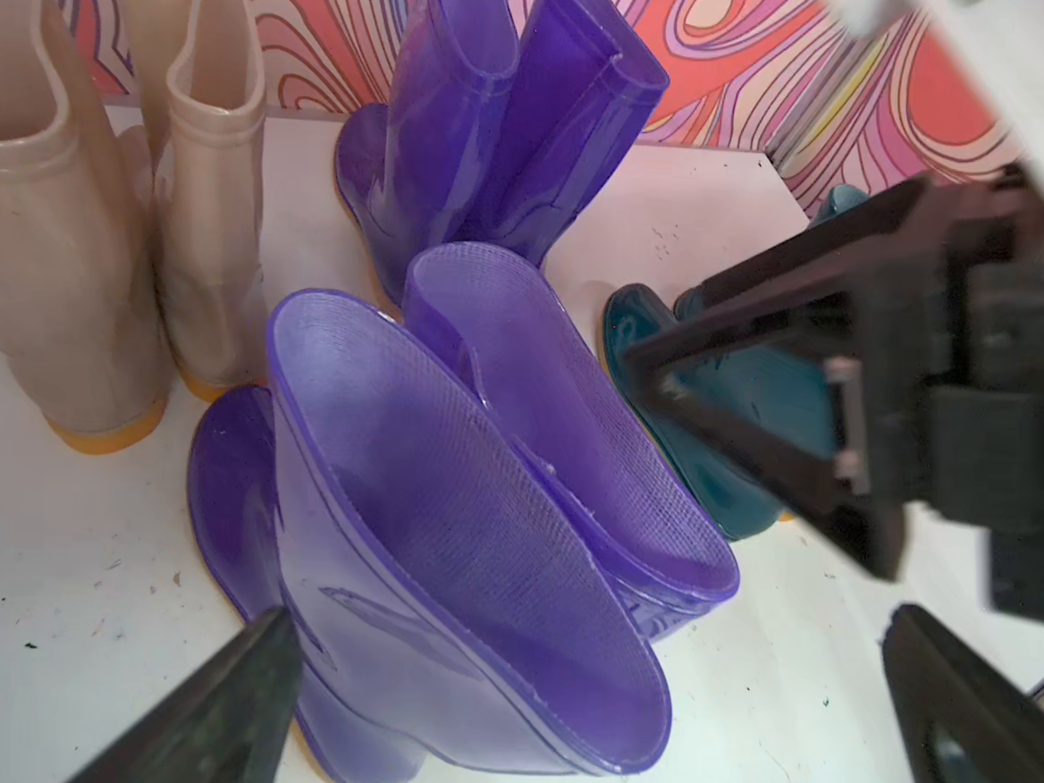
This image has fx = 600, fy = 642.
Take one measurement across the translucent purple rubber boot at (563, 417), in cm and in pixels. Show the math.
Physical size ≈ 16.5 cm
Edges: (434, 248), (709, 608)
Apparent size = √((709 - 434)² + (608 - 248)²) = 453 px
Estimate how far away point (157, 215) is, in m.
0.318
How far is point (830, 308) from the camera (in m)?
0.137
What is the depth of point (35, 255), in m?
0.237
